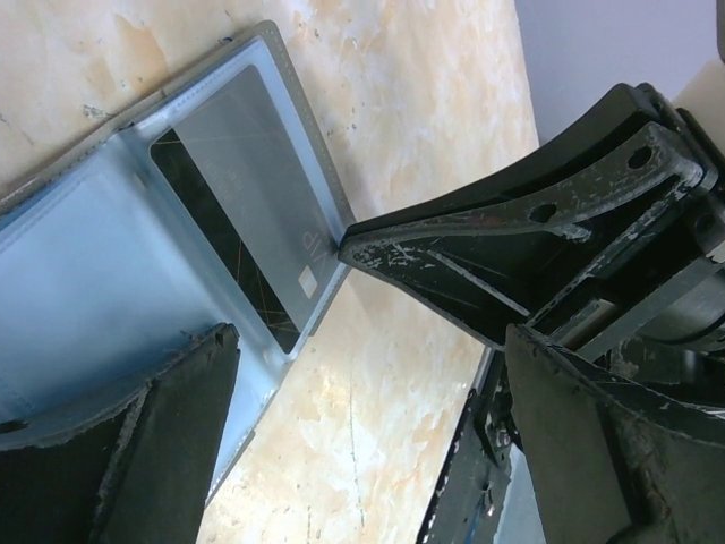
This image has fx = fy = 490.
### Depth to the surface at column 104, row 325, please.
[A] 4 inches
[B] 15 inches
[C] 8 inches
A

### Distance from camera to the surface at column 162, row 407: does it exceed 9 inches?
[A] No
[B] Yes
A

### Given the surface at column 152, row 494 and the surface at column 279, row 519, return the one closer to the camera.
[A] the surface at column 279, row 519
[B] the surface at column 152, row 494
B

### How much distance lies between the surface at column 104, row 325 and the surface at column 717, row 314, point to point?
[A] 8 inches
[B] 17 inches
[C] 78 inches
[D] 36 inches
A

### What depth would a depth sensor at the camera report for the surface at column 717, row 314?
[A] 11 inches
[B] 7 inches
B

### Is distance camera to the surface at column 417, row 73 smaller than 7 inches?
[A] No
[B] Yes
A

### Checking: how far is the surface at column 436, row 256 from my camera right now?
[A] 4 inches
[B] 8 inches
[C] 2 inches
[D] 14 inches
B

